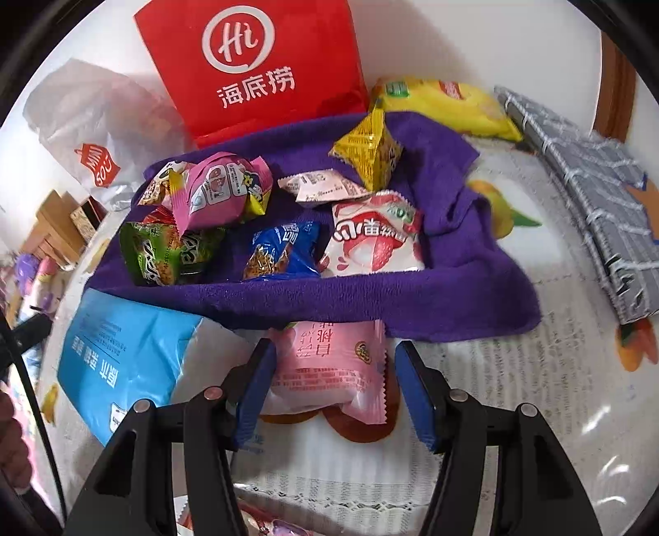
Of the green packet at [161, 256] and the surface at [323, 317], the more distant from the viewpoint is the green packet at [161, 256].
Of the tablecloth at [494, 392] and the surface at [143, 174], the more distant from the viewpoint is the surface at [143, 174].
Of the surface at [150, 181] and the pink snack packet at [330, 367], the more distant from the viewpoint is the surface at [150, 181].
